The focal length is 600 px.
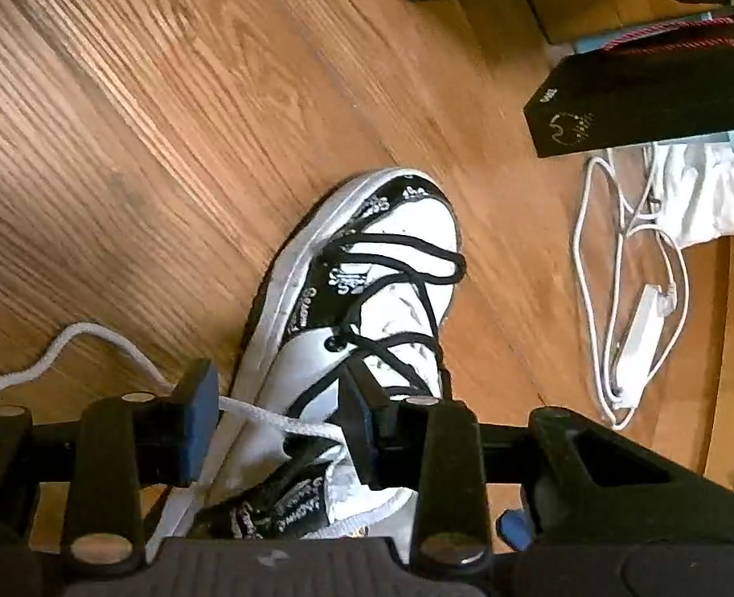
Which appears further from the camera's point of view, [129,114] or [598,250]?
[598,250]

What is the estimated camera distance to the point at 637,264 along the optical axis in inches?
32.24

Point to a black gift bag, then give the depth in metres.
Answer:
(649,92), 0.442 metres

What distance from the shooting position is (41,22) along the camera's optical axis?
7.48 inches

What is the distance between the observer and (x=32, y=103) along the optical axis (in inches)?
7.52

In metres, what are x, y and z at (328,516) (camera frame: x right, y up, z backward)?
(-0.010, -0.069, -0.181)

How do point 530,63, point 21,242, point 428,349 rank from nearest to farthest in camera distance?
point 21,242
point 428,349
point 530,63

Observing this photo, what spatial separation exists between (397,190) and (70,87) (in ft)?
0.540

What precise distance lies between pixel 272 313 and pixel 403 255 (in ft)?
0.210

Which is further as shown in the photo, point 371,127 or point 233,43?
point 371,127

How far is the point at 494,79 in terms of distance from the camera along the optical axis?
47.7 cm

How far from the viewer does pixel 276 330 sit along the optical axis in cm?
25.7

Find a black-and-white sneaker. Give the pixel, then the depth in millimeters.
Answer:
[368, 269], 255 millimeters

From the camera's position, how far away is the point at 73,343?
20.9cm

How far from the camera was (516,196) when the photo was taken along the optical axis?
1.642 feet

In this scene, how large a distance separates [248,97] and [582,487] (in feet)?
0.820

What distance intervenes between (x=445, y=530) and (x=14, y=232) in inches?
7.46

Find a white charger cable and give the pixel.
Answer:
[638, 348]

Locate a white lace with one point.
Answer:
(22,373)

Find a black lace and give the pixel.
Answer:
(405, 240)

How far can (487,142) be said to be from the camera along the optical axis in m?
0.460

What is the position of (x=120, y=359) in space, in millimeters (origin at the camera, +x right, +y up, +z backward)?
(-98, -26, -225)
